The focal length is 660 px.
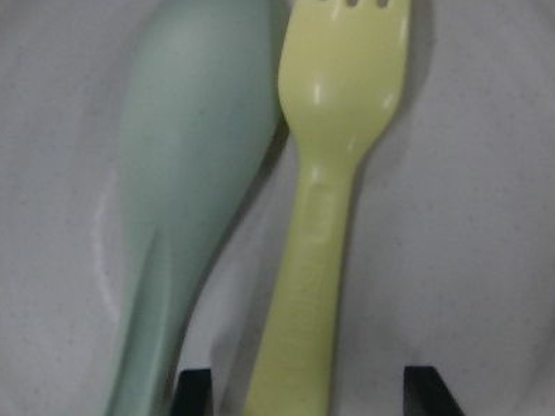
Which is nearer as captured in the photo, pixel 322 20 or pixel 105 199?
pixel 322 20

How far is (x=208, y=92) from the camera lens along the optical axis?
5.64 inches

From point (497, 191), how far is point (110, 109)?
92 millimetres

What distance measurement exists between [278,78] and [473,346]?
0.257 feet

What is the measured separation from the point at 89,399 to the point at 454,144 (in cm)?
11.1

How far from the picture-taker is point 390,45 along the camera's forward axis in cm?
14.0

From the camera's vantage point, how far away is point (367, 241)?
0.513 ft

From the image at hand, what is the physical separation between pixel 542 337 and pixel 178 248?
88 millimetres

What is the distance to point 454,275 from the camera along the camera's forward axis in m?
0.156

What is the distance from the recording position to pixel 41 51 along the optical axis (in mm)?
152

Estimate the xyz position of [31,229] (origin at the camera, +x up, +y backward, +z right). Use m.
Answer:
(-0.005, -0.164, -0.062)

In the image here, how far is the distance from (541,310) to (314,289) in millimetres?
53

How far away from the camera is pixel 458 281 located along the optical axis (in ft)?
0.512

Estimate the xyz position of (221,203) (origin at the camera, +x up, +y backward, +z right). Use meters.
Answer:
(0.001, -0.152, -0.013)

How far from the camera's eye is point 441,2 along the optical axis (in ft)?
0.471

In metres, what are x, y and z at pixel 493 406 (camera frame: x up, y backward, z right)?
(-0.047, -0.161, 0.051)

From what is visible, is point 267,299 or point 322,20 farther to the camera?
point 267,299

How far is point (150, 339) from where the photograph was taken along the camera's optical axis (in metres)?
0.161

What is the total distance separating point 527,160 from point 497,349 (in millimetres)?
46

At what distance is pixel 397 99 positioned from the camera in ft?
0.474
